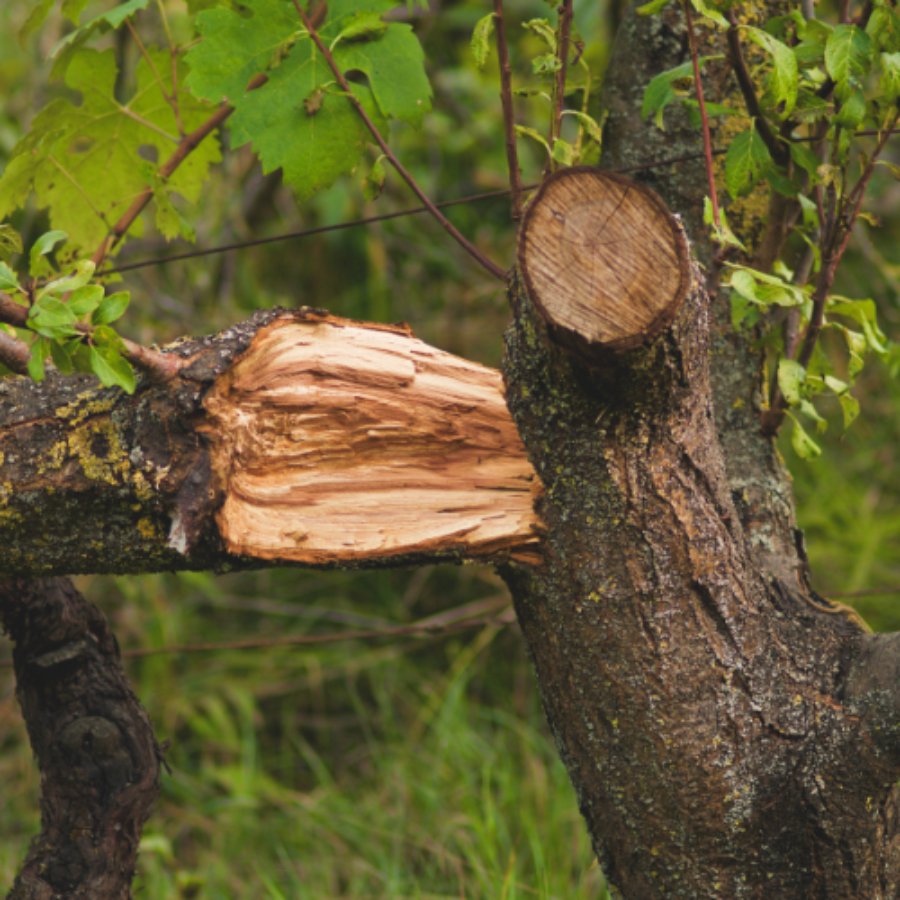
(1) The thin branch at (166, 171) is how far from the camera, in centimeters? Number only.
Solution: 81.5
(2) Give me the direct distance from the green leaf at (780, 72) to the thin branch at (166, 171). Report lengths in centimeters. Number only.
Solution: 39.0
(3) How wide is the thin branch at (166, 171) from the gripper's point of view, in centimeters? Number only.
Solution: 0.8
